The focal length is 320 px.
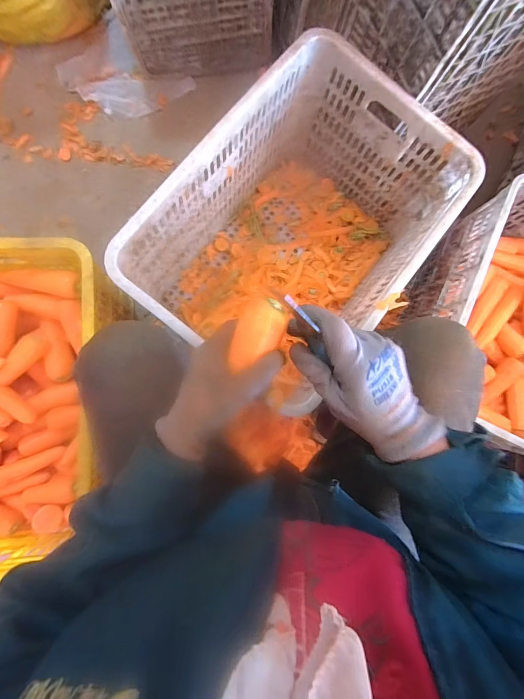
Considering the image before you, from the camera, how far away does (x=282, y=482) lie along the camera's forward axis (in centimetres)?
41.0

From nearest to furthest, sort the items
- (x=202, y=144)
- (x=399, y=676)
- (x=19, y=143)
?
(x=399, y=676) < (x=202, y=144) < (x=19, y=143)

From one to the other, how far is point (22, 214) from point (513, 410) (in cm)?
127.0

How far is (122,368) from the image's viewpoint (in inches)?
14.83

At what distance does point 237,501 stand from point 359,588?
16.6 centimetres

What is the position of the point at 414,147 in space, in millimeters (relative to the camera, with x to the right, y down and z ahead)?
(324, -429, 684)

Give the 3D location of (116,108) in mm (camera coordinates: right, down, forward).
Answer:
(-407, -672, 898)

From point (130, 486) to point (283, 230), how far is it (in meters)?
0.77

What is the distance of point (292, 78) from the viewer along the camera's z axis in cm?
65.3

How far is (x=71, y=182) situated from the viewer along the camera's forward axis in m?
0.85

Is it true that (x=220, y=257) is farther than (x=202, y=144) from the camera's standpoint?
Yes

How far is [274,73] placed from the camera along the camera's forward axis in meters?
0.59

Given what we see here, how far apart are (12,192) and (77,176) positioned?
168 millimetres

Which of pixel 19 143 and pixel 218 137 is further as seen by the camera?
pixel 19 143

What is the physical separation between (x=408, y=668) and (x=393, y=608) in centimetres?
3.5

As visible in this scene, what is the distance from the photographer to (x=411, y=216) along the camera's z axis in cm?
82.3

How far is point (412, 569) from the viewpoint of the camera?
0.808 feet

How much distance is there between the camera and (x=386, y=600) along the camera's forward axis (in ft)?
0.70

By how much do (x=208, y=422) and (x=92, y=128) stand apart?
1.02 m

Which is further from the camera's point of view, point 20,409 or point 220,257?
point 220,257

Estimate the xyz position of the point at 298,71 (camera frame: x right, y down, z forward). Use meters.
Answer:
(0.075, -0.565, 0.655)

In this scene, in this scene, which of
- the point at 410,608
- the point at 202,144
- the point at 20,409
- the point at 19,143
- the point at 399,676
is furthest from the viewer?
the point at 19,143

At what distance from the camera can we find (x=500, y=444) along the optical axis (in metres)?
0.74
